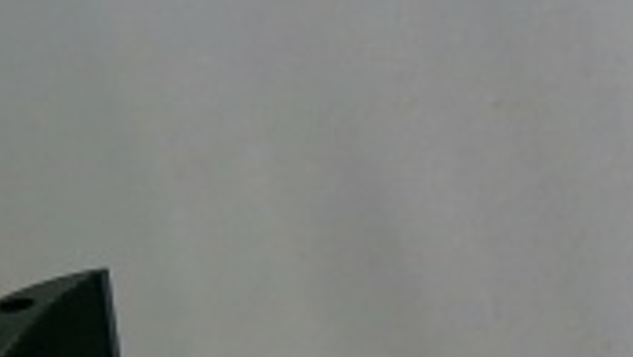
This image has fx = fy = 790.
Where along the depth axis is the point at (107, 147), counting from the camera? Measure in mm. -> 254 mm.
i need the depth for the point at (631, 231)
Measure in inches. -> 9.7 in.
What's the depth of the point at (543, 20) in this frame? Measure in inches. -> 10.0 in.
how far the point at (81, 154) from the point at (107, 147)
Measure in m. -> 0.008 m.
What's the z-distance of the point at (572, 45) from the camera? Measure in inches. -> 10.0 in.
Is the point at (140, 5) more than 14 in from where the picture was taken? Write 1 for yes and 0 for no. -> 0
